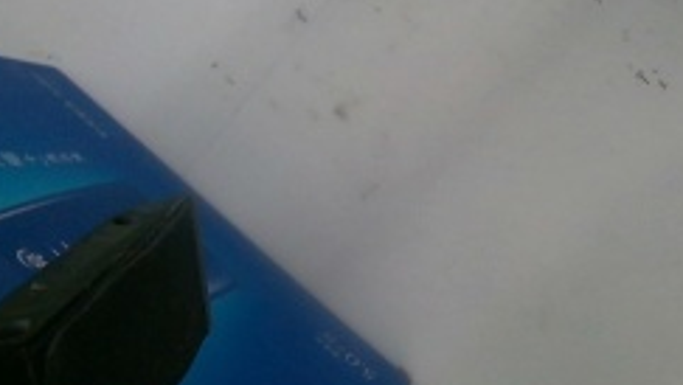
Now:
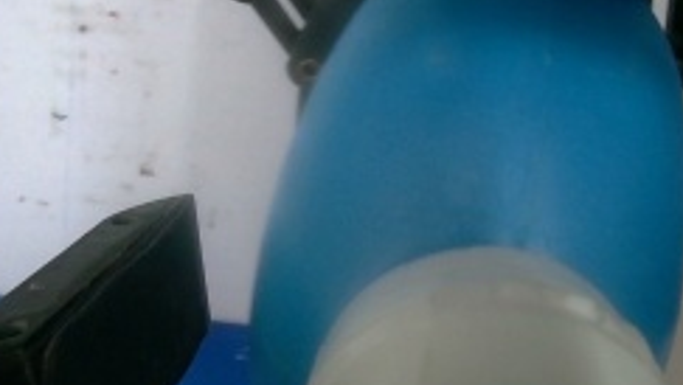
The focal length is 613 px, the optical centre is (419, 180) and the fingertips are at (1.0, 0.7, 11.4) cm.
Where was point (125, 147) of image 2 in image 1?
[337, 79]
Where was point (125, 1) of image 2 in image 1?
out of view
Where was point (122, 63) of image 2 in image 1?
[389, 6]
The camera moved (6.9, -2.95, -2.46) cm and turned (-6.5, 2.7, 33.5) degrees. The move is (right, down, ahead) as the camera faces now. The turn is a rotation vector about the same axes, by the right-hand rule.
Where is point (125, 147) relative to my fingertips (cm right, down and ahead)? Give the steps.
Same point in image 1: (337, 79)
Lens distortion: small
Corrected for the turn = (337, 79) rotated by (6.5, -2.7, -33.5) degrees = (243, 82)
Disparity in x = 243 − 125 = 118 px
Pixels from centre = 243 − 419 = -176 px
Depth = (focal length × move right − pixels from centre × move ahead) ÷ disparity = (613 × 6.9 − (-176) × (-2.46)) ÷ 118 = (4229.7 − 432.96) ÷ 118 = 3796.74 ÷ 118 = 32.2 cm
Right of the camera ≈ -15.6 cm
Down from the camera ≈ -1.8 cm
From the fingertips = (right, down, depth) − fingertips = (-15.6, -1.8, 32.2) − (1.0, 0.7, 11.4) = (-16.6, -2.5, 20.8) cm
Between the fingers? no
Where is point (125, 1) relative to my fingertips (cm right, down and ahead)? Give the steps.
Same point in image 1: out of view, so can't triangulate
Depth by eye ≈ 29.9 cm
Right of the camera ≈ -14.5 cm
Down from the camera ≈ -8.8 cm
From the fingertips = (right, down, depth) − fingertips = (-14.5, -8.8, 29.9) − (1.0, 0.7, 11.4) = (-15.5, -9.5, 18.5) cm
Between the fingers? no
